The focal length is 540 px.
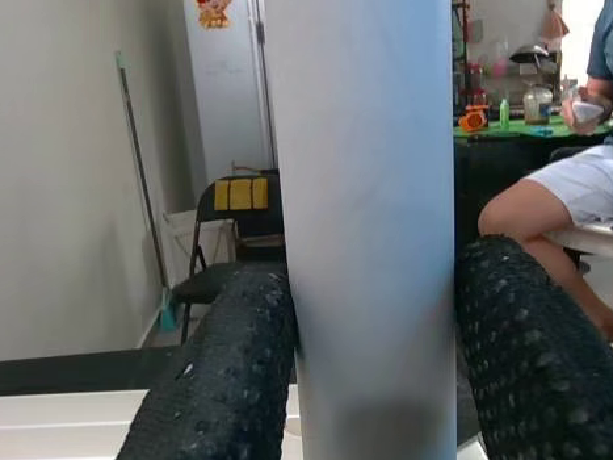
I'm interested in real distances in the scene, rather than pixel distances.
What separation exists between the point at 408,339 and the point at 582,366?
3.1 centimetres

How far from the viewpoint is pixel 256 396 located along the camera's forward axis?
64 millimetres

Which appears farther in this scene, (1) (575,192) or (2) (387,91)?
(1) (575,192)

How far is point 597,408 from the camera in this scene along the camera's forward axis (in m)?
0.056

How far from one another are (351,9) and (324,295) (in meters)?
0.044

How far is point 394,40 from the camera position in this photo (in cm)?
7.7

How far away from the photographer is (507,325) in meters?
0.072

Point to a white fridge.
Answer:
(226, 61)

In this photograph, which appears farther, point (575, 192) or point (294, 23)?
point (575, 192)

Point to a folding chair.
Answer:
(232,238)

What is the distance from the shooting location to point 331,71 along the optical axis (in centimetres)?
7.8

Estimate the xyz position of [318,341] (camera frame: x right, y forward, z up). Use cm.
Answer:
(0.2, 9.1, -1.9)

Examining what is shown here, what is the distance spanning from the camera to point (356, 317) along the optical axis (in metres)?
0.086

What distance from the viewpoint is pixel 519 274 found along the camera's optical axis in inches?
3.13

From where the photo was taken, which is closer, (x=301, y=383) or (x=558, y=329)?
(x=558, y=329)

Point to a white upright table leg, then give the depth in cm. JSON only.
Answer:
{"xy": [359, 233], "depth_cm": 8.3}

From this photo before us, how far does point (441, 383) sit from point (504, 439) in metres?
0.026

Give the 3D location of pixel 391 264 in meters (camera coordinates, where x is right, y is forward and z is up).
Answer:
(0.013, 0.084, -0.005)

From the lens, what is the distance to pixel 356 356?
8.8 centimetres

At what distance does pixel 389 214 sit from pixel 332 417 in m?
0.038
